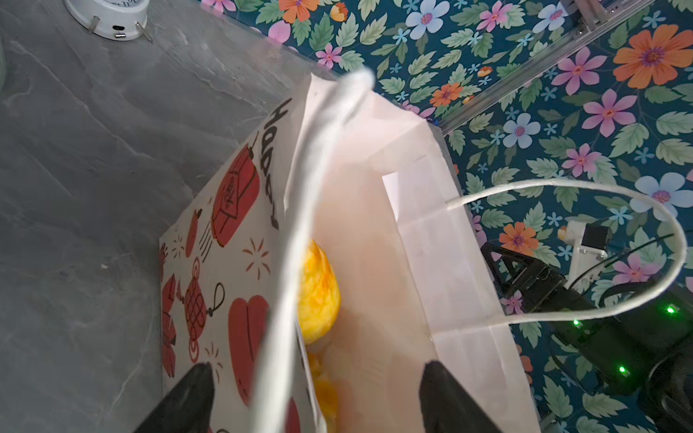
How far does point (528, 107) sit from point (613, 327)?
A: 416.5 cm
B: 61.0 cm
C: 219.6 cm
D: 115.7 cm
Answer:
B
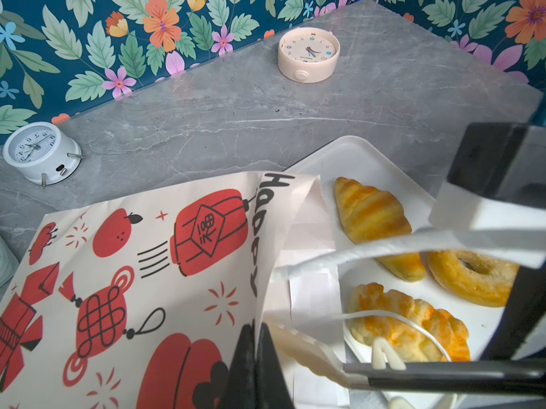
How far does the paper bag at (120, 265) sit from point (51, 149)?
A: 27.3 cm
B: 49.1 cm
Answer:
A
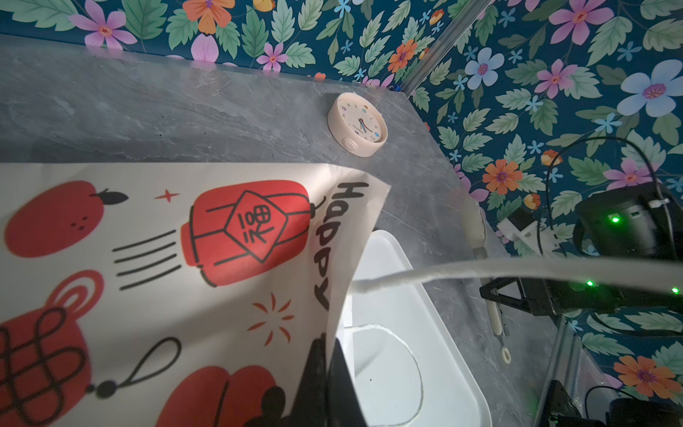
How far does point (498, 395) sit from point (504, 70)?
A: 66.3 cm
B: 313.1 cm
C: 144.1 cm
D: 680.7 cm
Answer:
A
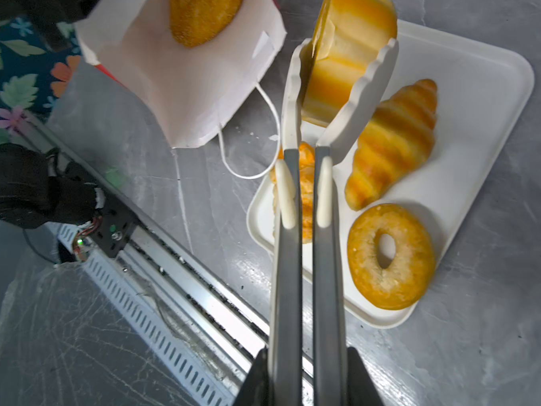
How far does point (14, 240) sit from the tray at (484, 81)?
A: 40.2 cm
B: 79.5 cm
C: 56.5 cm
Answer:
B
